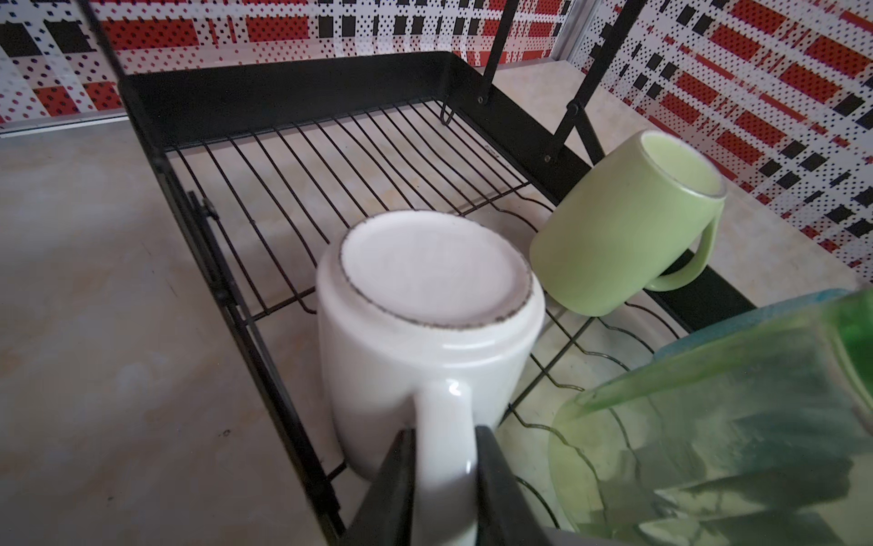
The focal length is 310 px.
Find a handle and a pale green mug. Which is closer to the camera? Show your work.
Handle: at (444, 399), depth ≈ 7.8 cm
Pale green mug: at (634, 213), depth ≈ 17.5 cm
Compare the depths: 7.8 < 17.5
Closer: handle
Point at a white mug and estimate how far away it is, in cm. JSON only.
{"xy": [432, 304], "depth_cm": 8.9}
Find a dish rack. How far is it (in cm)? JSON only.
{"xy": [283, 150], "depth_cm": 28.2}
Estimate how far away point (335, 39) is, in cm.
38.6
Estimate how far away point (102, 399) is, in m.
0.16
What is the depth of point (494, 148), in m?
0.33
